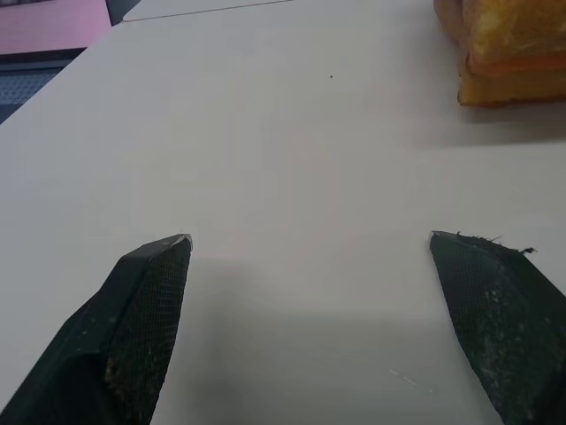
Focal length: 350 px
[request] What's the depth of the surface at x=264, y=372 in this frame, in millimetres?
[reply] 88 millimetres
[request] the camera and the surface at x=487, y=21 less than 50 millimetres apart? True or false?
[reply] False
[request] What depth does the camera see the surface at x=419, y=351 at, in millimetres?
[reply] 85 millimetres
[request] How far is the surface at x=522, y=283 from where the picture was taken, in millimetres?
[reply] 65 millimetres
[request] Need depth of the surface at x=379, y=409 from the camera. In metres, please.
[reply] 0.079 metres
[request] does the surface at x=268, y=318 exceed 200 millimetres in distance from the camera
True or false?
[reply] False
